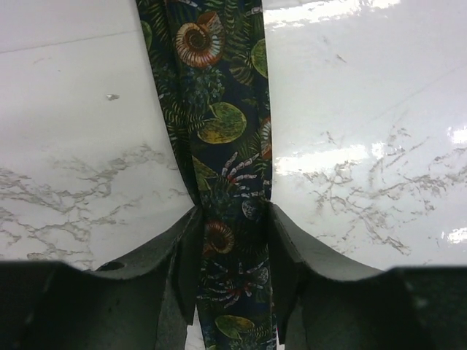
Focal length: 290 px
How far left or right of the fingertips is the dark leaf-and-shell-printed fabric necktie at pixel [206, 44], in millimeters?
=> left by 12 mm
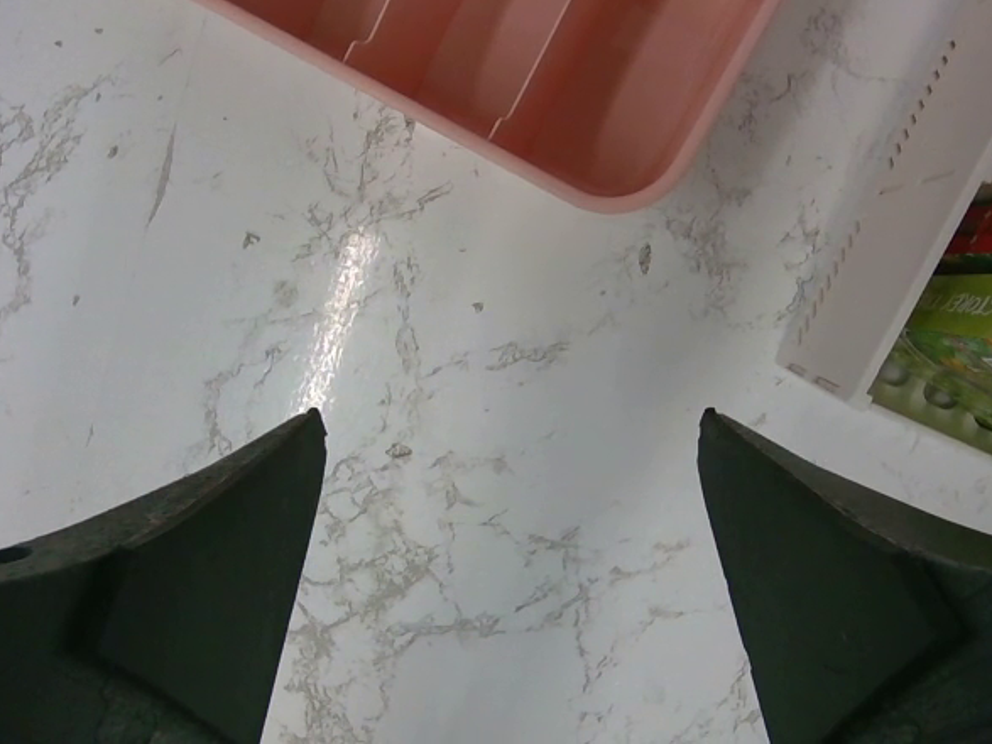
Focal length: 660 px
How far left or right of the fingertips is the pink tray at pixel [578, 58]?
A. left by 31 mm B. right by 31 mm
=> B
